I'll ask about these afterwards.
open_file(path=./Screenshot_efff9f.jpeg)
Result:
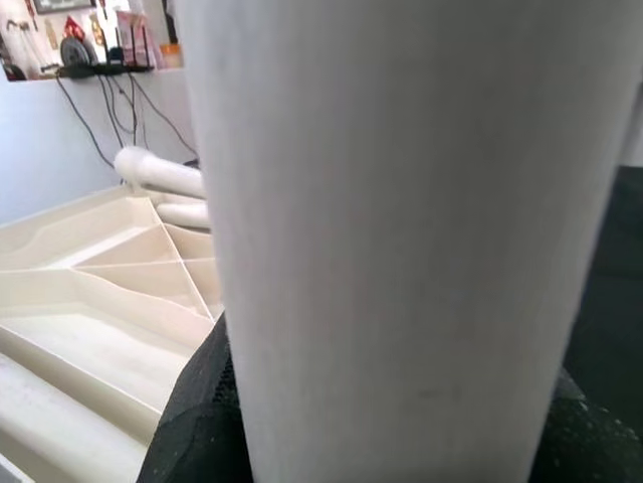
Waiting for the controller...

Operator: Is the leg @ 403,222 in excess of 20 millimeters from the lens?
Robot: Yes.
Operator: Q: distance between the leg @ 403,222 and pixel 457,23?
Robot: 20 millimeters.
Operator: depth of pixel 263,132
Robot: 45 millimeters.
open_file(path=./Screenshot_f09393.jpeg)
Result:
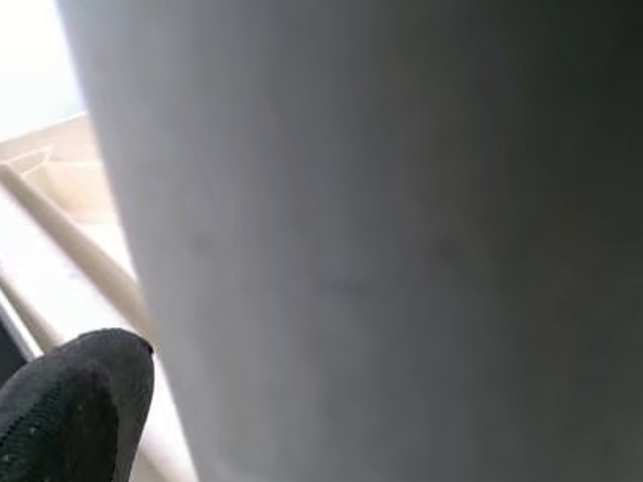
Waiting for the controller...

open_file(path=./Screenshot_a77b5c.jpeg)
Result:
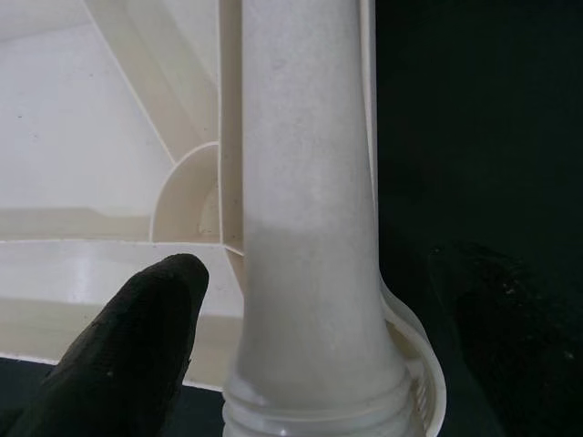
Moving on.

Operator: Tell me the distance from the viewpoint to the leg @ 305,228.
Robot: 89 millimeters.
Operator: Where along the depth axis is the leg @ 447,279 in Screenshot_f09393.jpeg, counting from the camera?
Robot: 58 millimeters.
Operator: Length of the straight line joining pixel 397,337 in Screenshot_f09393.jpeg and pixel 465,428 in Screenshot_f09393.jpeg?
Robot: 11 millimeters.
